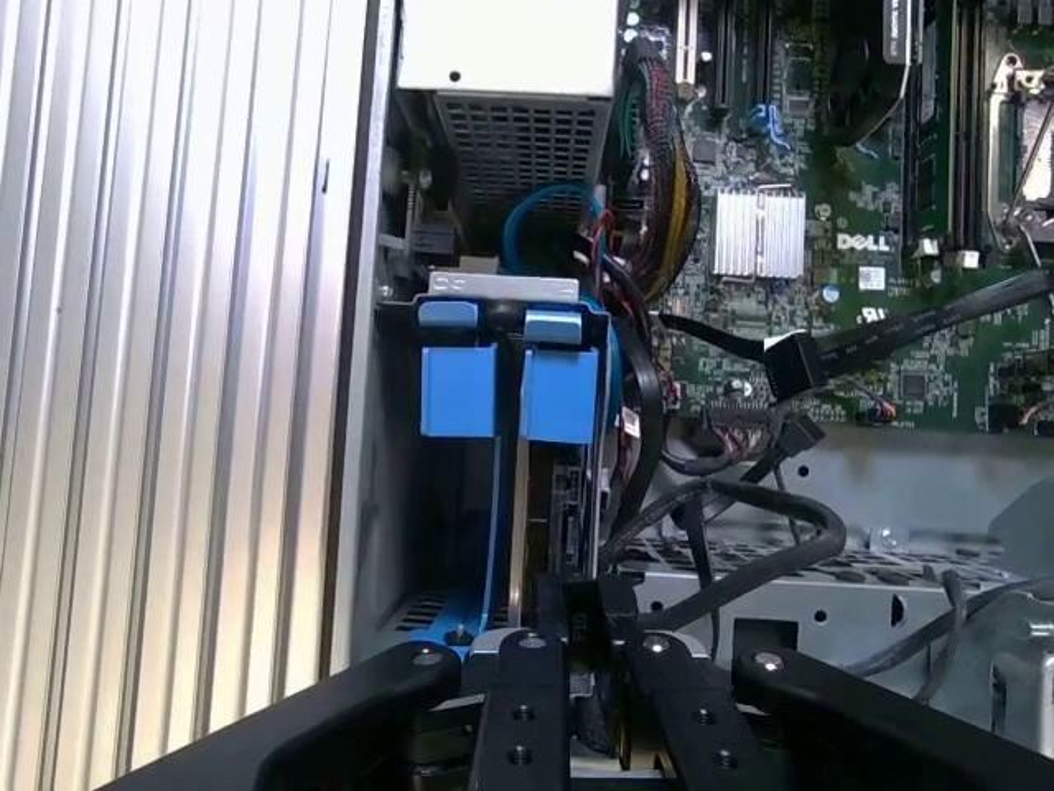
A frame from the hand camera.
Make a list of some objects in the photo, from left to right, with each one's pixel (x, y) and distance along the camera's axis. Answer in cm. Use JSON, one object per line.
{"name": "blue cable", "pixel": [511, 261], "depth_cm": 25.5}
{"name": "blue cable", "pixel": [615, 406], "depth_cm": 23.6}
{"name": "black cable", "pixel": [616, 272], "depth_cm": 24.6}
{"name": "black cable", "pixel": [638, 361], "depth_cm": 22.4}
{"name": "black cable", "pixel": [689, 519], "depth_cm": 24.9}
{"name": "black cable", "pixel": [700, 467], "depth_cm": 31.3}
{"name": "black cable", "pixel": [743, 348], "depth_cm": 31.9}
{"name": "silver heat sink", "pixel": [761, 234], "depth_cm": 31.8}
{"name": "blue cable", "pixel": [763, 119], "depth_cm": 31.5}
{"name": "green motherboard", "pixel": [863, 200], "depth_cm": 32.4}
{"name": "black cooling fan", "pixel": [873, 38], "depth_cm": 26.4}
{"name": "black cable", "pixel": [900, 653], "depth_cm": 22.6}
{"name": "black cable", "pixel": [952, 585], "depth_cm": 20.8}

